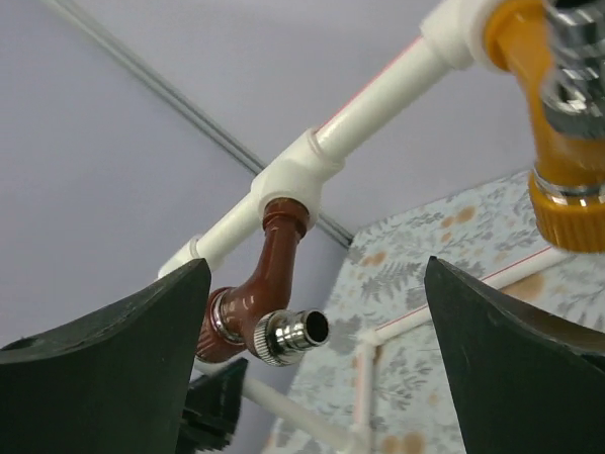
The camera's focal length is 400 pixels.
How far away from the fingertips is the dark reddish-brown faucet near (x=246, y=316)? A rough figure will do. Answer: I estimate 6 centimeters.
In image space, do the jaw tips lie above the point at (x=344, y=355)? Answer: Yes.
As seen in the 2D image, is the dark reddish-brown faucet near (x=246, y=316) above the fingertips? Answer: No.
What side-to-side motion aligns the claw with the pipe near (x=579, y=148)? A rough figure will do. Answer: Best guess: 7 centimeters to the right.
